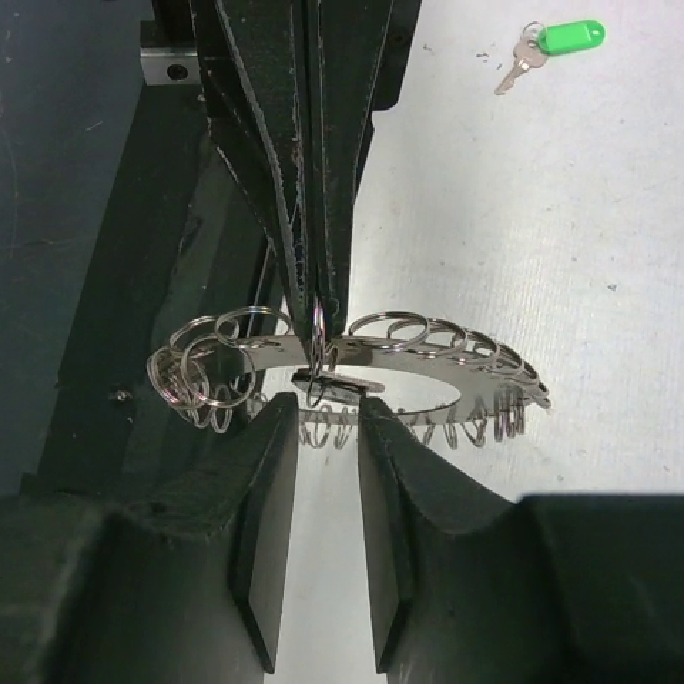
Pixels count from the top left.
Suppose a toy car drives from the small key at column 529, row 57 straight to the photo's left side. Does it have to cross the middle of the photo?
Yes
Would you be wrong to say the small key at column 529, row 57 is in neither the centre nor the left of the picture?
No
